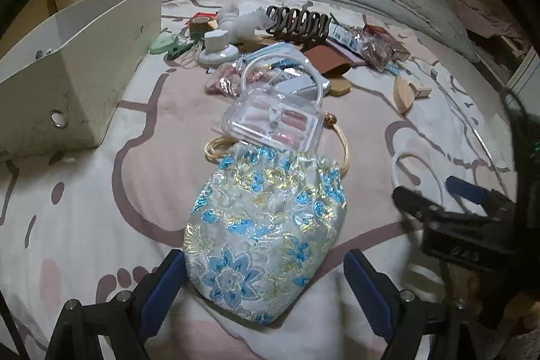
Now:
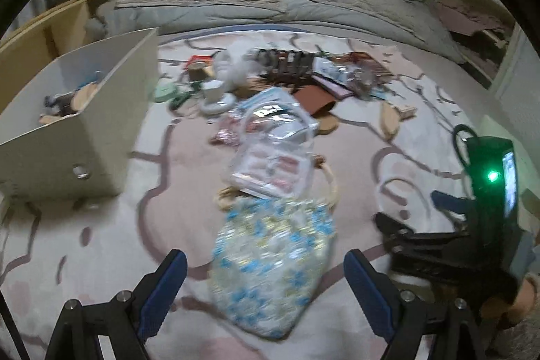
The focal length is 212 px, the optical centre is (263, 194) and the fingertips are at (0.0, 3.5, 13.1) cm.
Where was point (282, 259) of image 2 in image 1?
[283, 223]
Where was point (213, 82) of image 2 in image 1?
[215, 32]
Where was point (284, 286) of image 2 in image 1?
[281, 258]
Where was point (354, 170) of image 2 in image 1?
[368, 137]
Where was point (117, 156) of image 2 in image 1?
[99, 102]
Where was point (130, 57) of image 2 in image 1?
[128, 2]
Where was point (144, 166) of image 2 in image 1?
[129, 115]
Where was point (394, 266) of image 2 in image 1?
[425, 247]
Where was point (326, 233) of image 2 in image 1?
[338, 200]
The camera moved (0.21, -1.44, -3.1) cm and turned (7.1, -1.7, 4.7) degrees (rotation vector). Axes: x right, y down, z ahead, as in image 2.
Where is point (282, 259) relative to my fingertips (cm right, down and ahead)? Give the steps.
In image 1: (283, 223)
Lens distortion: too large to triangulate
Estimated depth ~ 14.7 cm
Right of the camera = (x - centre x) * depth / focal length = (282 - 263) * 14.7 / 212 = 1.3 cm
Down from the camera = (y - centre y) * depth / focal length = (259 - 194) * 14.7 / 212 = 4.5 cm
Offset = (right, down, depth) - fingertips = (1.3, 4.5, 14.7) - (0.0, 3.5, 13.1) = (1.3, 1.0, 1.6) cm
Between the fingers? maybe
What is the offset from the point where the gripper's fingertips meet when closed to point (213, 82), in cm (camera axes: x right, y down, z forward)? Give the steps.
In image 1: (215, 32)
Lens distortion: too large to triangulate
Estimated depth ~ 24.6 cm
Right of the camera ~ -6.7 cm
Down from the camera ~ -14.7 cm
Offset = (right, down, depth) - fingertips = (-6.7, -14.7, 24.6) - (0.0, 3.5, 13.1) = (-6.7, -18.2, 11.5) cm
Between the fingers? no
